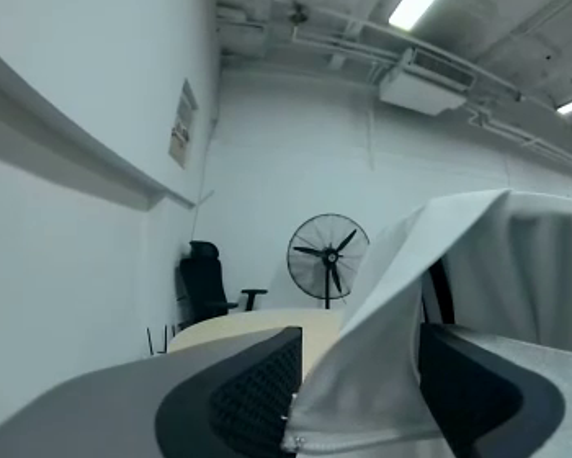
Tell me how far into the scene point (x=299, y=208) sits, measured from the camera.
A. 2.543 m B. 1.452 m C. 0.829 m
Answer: A
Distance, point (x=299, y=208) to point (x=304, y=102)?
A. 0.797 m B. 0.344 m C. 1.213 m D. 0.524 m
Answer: C
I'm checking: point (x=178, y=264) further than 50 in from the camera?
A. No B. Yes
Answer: B
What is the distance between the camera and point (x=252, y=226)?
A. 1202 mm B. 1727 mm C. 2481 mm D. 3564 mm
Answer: C
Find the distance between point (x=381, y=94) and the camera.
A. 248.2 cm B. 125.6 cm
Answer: A
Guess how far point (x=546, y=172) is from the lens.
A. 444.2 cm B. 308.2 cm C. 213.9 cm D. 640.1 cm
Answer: B
